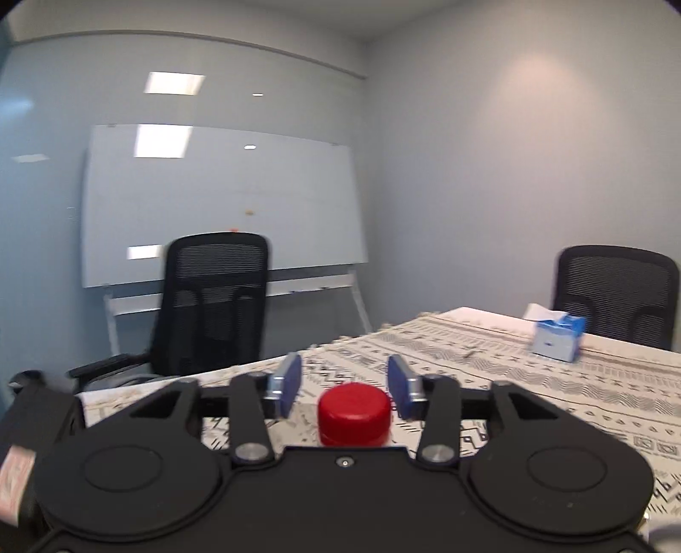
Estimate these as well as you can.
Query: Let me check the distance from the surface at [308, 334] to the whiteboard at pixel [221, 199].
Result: Around 3.5ft.
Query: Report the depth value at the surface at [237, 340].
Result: Around 3.1ft.
